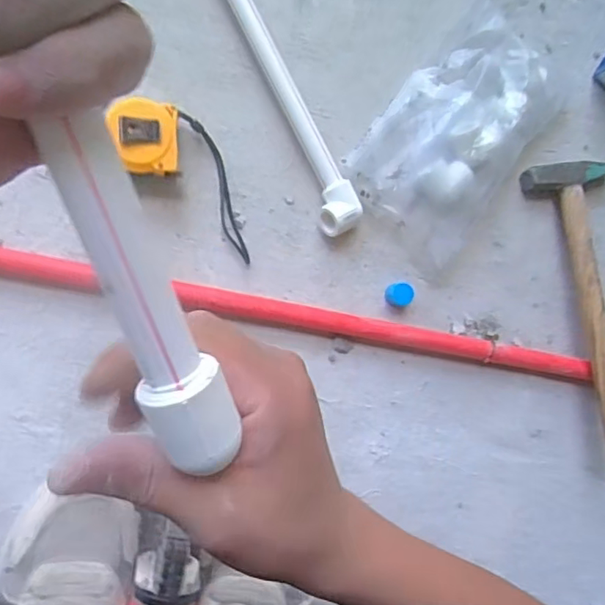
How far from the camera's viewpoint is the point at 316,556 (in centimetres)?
23.6

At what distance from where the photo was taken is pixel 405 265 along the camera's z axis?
1.836 feet

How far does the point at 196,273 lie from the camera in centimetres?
51.3

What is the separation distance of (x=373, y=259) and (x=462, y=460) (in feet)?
0.743

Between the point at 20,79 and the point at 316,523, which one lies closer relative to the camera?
the point at 20,79

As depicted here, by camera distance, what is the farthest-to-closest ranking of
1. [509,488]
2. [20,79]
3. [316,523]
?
1. [509,488]
2. [316,523]
3. [20,79]

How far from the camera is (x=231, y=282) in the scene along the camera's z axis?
0.520m

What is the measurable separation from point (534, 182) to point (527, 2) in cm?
19.2

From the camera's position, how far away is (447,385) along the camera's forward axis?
0.562 meters

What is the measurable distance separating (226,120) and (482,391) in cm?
37.2

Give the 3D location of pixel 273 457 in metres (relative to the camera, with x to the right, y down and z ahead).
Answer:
(-0.011, 0.059, 0.209)

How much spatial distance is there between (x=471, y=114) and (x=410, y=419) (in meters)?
0.302

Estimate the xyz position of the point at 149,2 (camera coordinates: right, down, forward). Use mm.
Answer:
(-141, -276, 507)

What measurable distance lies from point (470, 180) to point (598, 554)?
1.381ft

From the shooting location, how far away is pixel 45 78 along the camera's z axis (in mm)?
128

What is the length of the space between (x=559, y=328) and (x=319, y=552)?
449 mm

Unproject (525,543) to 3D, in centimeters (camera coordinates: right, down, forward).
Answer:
(23.3, 25.2, 57.9)

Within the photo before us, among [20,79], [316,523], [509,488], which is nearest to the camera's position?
[20,79]

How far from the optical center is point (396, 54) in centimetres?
55.9

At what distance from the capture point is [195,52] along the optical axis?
52.0 centimetres

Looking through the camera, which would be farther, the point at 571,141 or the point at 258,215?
the point at 571,141

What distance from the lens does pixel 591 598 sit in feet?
1.936

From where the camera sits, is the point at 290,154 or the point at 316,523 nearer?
the point at 316,523
